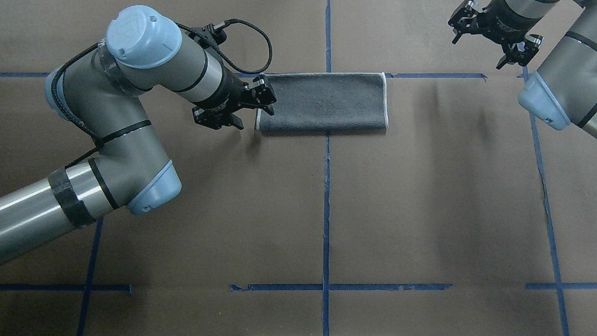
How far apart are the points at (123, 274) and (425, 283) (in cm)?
51.4
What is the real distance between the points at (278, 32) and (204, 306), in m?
0.540
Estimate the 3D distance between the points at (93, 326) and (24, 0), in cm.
68.5
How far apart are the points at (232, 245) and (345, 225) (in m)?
0.200
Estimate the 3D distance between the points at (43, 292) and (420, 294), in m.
0.626
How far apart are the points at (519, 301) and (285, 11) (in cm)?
71.1
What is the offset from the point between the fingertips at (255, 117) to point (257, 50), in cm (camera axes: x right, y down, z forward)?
-1.2, -13.9, 8.5
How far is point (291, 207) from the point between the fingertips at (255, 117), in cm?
17.9
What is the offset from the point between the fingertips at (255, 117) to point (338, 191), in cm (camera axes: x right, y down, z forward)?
15.5, 13.6, -1.7
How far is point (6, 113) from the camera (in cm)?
85.8
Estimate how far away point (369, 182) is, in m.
0.819
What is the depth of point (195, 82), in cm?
61.4
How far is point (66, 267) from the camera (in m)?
0.762
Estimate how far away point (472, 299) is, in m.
0.755
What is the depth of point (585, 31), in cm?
55.2
